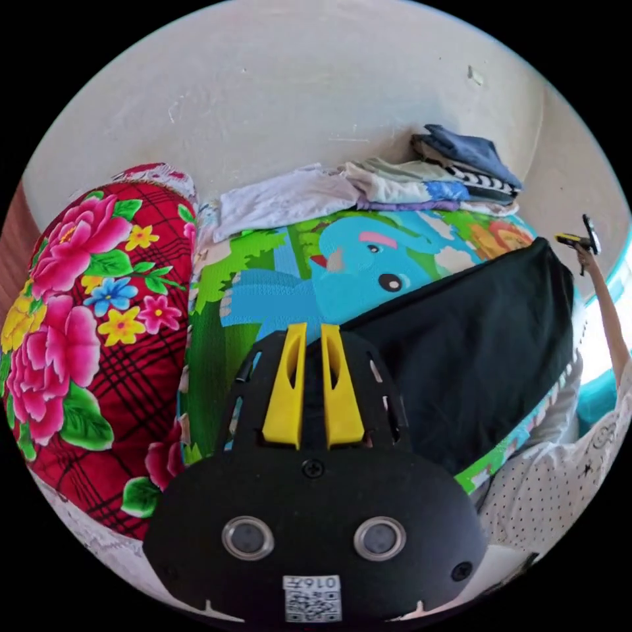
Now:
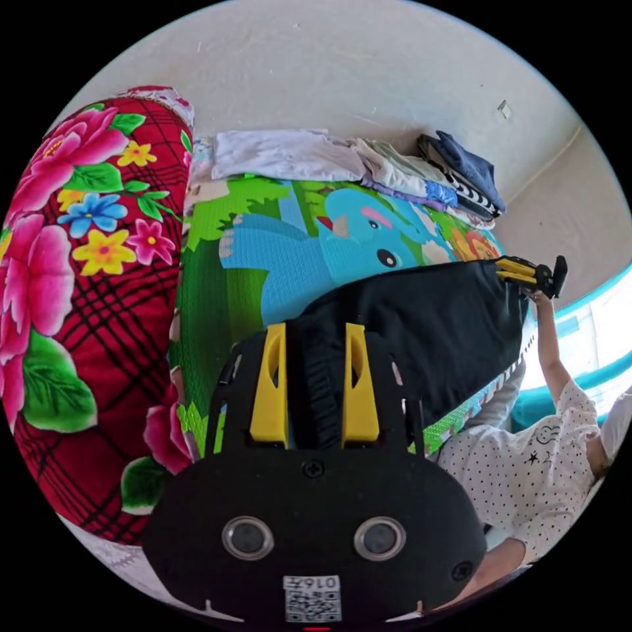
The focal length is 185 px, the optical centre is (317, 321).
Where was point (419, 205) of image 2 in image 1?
[427, 211]
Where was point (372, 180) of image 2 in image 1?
[368, 201]
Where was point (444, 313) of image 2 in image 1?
[470, 331]
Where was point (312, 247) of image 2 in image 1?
[304, 291]
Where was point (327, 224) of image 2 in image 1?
[321, 262]
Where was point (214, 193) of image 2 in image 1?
[219, 255]
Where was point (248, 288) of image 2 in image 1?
[243, 343]
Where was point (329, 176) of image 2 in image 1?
[323, 210]
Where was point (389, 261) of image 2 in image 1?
[393, 284]
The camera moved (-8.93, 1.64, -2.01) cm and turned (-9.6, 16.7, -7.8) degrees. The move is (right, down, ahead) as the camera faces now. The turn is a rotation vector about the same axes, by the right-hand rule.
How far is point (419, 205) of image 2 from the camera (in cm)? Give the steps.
Match in image 1: (427, 211)
Lens distortion: too large to triangulate
Depth by eye: about 49.4 cm
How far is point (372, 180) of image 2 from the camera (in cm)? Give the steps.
Match in image 1: (368, 201)
Lens distortion: too large to triangulate
Depth by eye: about 40.1 cm
